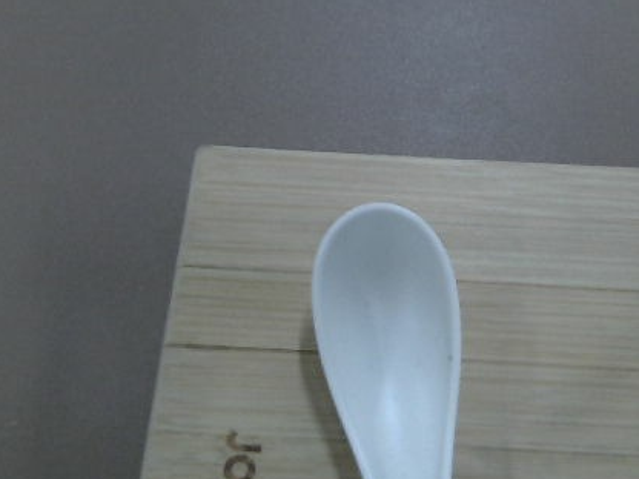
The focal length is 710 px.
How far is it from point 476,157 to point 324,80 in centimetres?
5.9

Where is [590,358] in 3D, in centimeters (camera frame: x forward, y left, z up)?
(18.3, -7.2, -3.1)

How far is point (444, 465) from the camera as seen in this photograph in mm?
161

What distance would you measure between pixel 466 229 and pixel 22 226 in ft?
0.44

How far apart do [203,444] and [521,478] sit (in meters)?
0.08

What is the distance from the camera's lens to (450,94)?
9.55 inches

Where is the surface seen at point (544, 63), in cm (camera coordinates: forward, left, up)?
(24.8, -8.0, 6.2)

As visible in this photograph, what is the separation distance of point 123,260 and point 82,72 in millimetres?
74

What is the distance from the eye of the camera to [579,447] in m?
0.17

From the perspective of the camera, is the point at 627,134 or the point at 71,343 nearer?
the point at 71,343

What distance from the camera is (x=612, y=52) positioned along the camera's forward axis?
250mm

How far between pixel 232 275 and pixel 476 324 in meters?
0.07

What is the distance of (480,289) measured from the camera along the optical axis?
0.632 feet

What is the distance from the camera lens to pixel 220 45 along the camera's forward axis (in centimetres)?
25.3

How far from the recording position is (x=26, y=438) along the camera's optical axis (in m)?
0.19

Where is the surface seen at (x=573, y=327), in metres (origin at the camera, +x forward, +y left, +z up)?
(0.187, -0.068, -0.024)

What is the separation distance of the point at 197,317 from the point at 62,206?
0.217ft

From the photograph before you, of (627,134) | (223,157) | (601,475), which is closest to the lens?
(601,475)

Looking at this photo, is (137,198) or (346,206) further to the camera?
(137,198)

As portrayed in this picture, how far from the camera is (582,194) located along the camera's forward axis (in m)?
0.21

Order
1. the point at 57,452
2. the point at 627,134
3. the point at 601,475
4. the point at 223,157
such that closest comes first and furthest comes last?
the point at 601,475 → the point at 57,452 → the point at 223,157 → the point at 627,134

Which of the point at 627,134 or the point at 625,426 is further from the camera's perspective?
the point at 627,134

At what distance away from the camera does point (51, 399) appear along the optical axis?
0.20m
